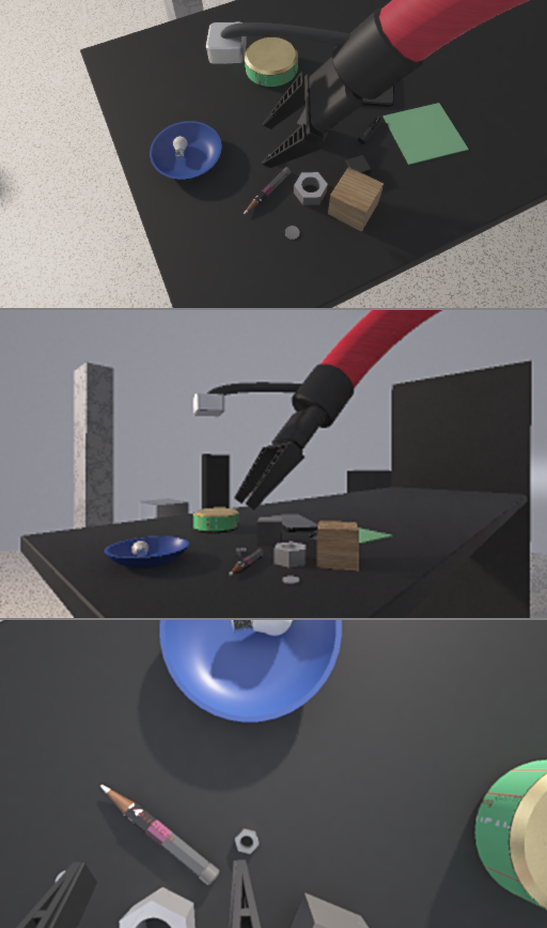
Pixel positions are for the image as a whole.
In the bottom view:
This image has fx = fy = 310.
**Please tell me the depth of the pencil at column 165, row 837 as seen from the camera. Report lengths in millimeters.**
182

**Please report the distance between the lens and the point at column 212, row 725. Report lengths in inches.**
7.6

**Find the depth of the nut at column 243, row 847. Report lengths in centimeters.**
18.9

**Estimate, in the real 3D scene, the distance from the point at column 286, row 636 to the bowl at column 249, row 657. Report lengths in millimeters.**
26

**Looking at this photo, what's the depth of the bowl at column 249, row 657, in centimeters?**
18.9

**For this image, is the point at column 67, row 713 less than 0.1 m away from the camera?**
no

